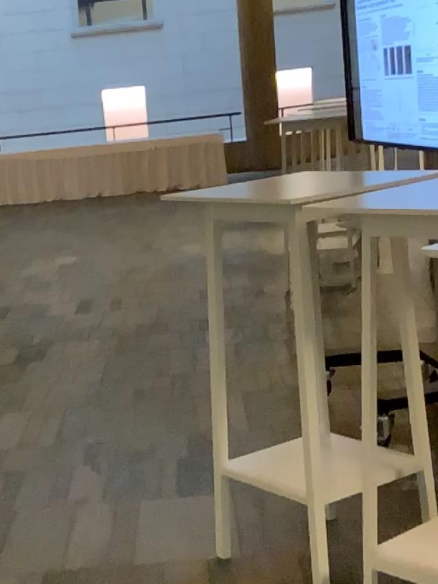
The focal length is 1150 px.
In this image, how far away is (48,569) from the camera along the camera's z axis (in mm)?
3669

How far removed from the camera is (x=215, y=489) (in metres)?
3.55

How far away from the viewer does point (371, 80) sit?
200 inches

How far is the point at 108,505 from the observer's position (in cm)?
420

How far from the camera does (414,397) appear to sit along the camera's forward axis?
2964 mm

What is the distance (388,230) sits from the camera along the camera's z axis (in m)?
2.79

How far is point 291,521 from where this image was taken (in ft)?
12.5
